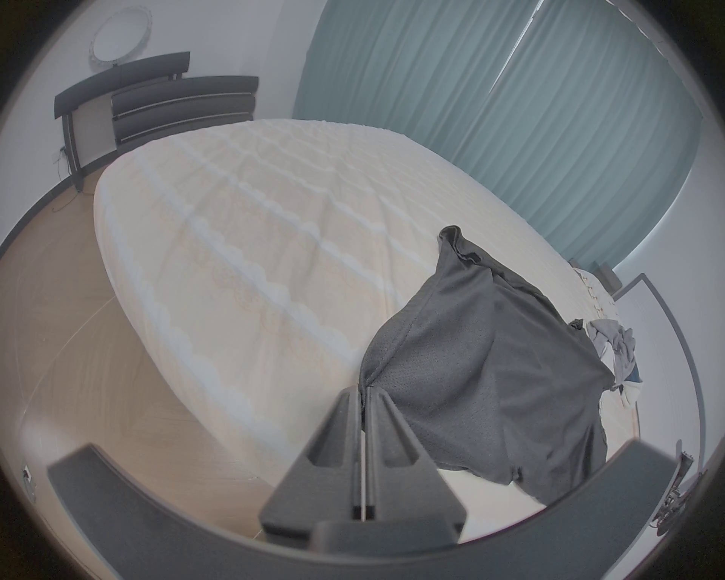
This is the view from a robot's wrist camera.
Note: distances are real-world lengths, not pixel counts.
How distant is point (x=229, y=150) from point (x=365, y=240)? Roughly is fine.
about 28 centimeters
How far off is point (x=219, y=136) from whoever took this picture? Roughly is fine.
about 26 centimeters
Camera distance of point (x=365, y=240)? Roughly is fine.
about 22 centimeters
distance from camera to point (x=257, y=188)? Roughly is fine.
about 21 centimeters
How far do you reckon point (x=258, y=125) is from point (x=219, y=136)? Roughly is fine.
about 12 centimeters
Work out how much farther point (x=229, y=150) lies from the camera than point (x=392, y=302) does. Roughly is fine.
about 6 centimeters
Would you say point (x=347, y=368) or point (x=258, y=125) is farther from the camera?
point (x=258, y=125)
